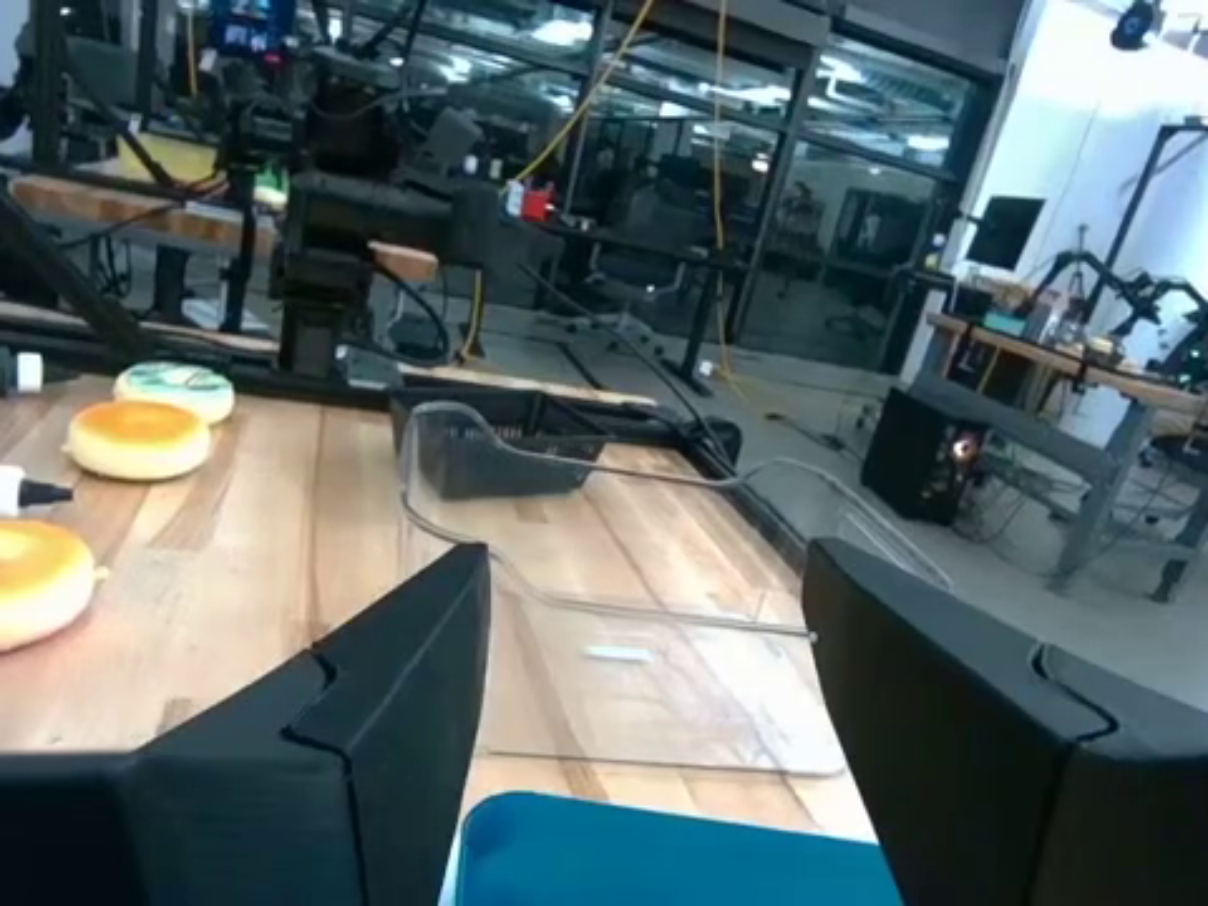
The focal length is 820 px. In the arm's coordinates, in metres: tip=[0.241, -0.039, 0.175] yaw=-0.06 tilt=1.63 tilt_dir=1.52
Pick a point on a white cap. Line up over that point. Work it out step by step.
White cap: pixel (3, 476)
Going straight down, the gripper lands: below the picture
Error right in the picture ≈ -0.296 m
Error up in the picture ≈ 0.300 m
Picture right, in the arm's axes = (cos(yaw), sin(yaw)) = (cos(-0.06), sin(-0.06)) = (0.998, -0.060)
Picture up, in the arm's axes = (-sin(yaw), cos(yaw)) = (0.060, 0.998)
Move = error right × picture right + error up × picture up = -0.296 × (0.998, -0.060) + 0.300 × (0.060, 0.998) = (-0.277, 0.317) m
New position = tip + move = (0.241, -0.039) + (-0.277, 0.317) = (-0.036, 0.278) m
Length of the move = √((-0.277)² + 0.317²) = 0.421 m
Lined up to begin with (within 0.02 m)? 0.421 ≥ 0.02, so no
